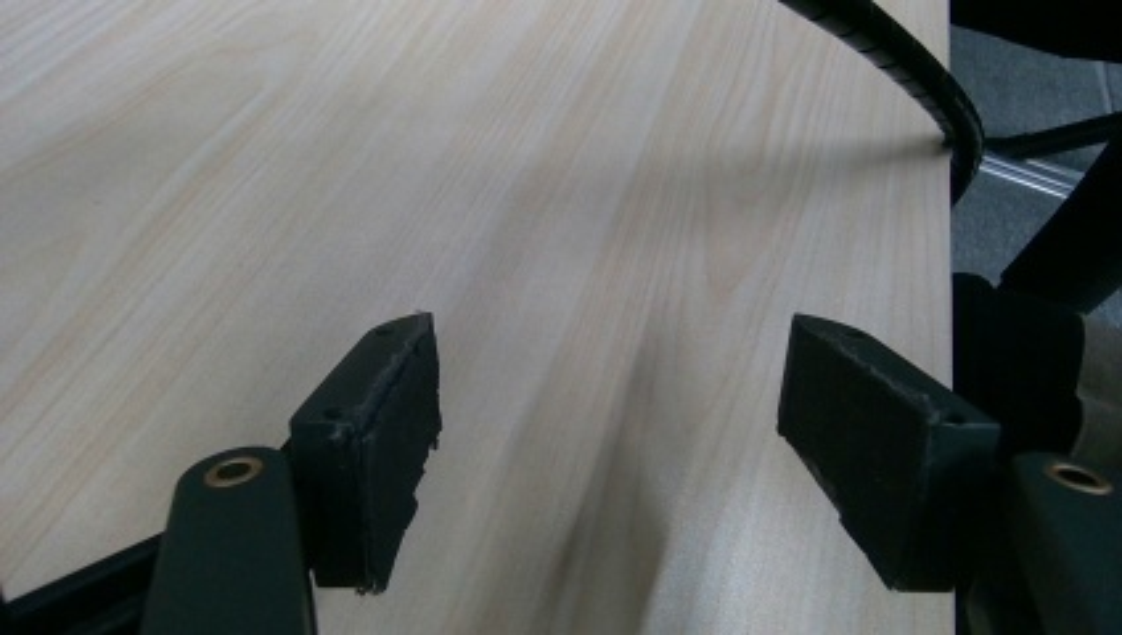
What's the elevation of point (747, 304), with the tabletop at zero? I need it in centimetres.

0.0cm

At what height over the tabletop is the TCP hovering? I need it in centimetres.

3.6cm

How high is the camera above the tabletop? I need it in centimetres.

13.7cm

